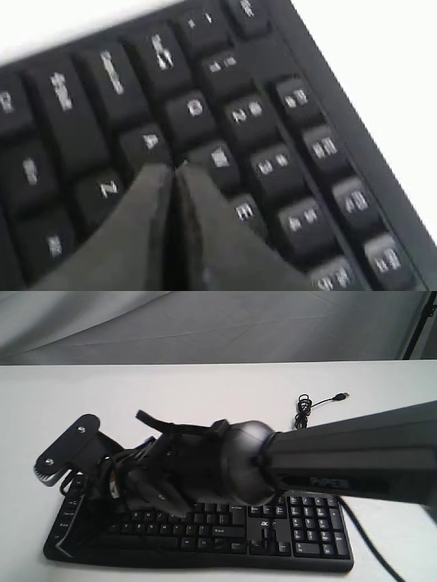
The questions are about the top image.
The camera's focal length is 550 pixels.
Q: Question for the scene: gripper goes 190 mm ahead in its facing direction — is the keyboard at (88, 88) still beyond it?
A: no
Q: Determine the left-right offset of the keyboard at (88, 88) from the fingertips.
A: 0.027 m to the left
